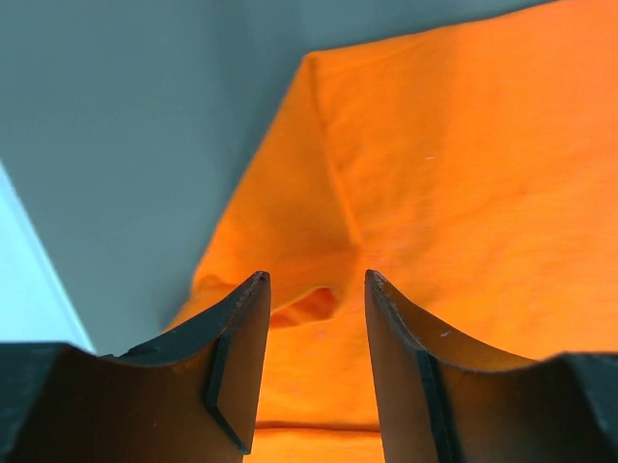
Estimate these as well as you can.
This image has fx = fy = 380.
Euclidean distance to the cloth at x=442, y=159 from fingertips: 70 mm
